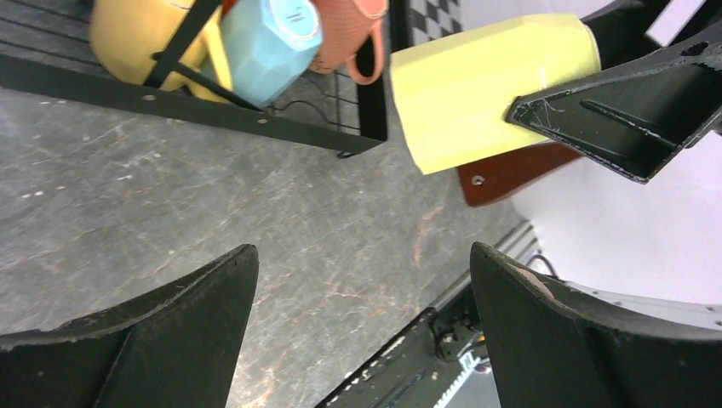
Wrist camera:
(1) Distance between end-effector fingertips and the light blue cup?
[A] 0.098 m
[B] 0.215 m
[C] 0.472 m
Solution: B
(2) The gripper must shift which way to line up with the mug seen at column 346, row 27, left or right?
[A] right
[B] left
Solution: B
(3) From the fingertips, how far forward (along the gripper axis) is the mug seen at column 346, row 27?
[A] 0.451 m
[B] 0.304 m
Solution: B
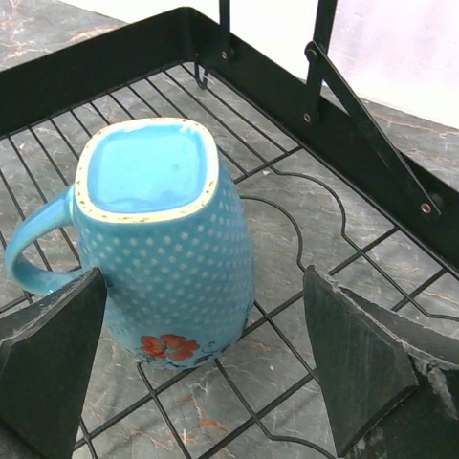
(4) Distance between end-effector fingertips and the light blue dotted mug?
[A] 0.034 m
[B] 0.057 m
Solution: A
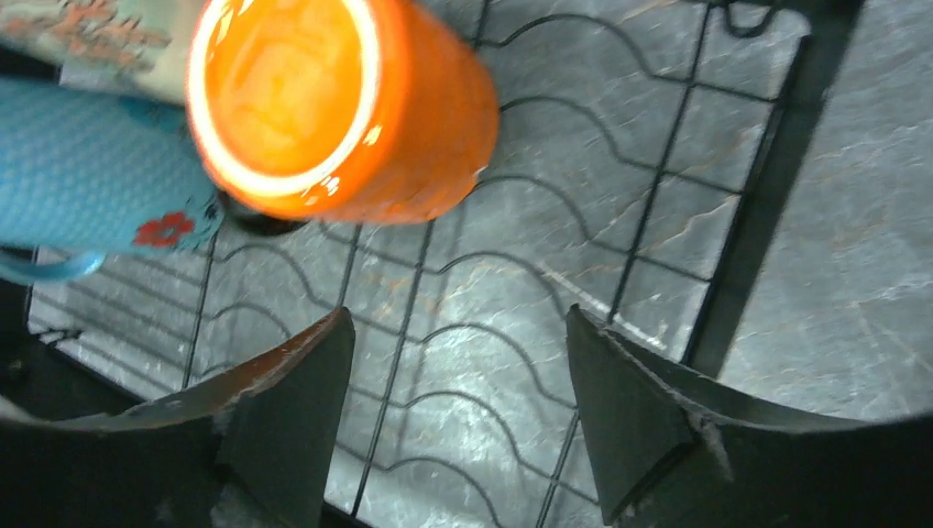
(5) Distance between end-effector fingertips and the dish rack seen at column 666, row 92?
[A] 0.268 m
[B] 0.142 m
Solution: B
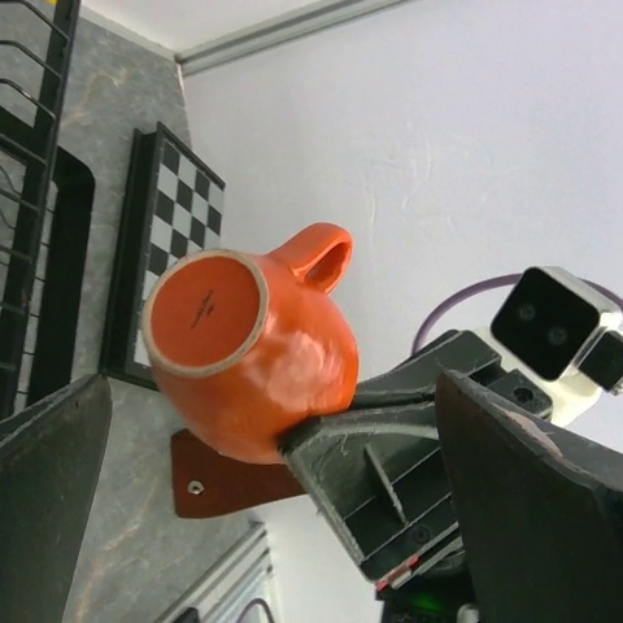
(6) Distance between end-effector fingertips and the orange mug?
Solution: 0.015 m
